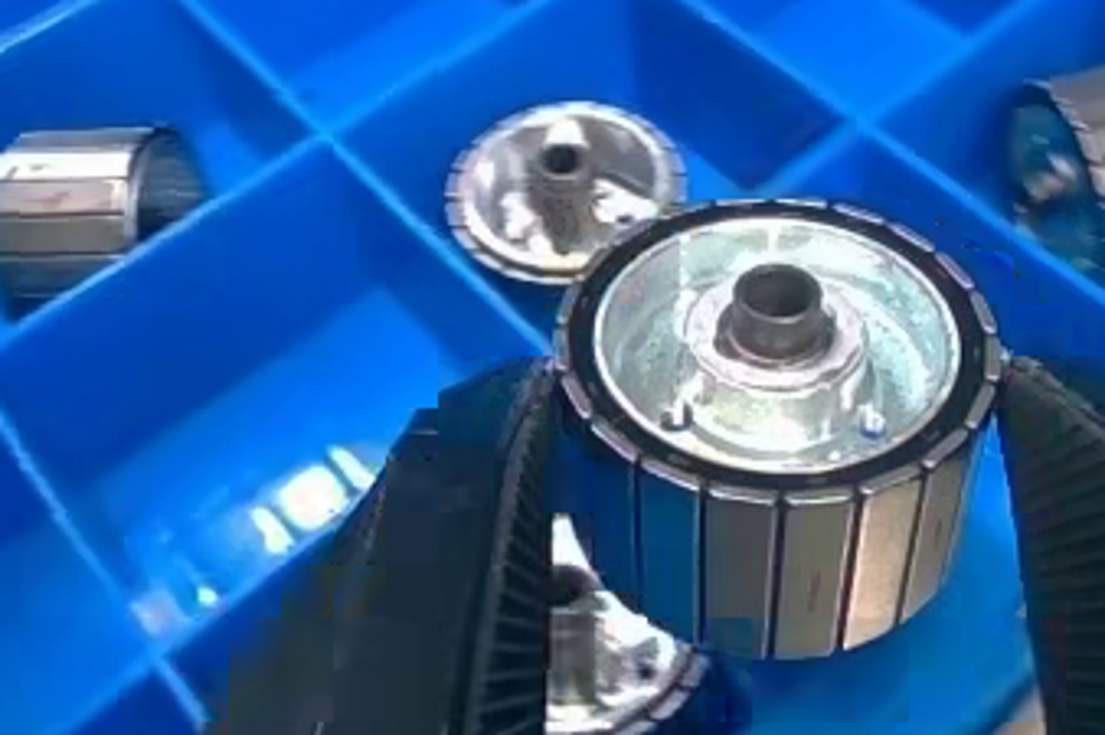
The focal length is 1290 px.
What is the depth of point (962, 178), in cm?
20.7
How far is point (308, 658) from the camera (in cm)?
6.5
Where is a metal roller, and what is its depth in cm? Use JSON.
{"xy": [773, 364], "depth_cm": 9.9}
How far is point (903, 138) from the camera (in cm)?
19.2
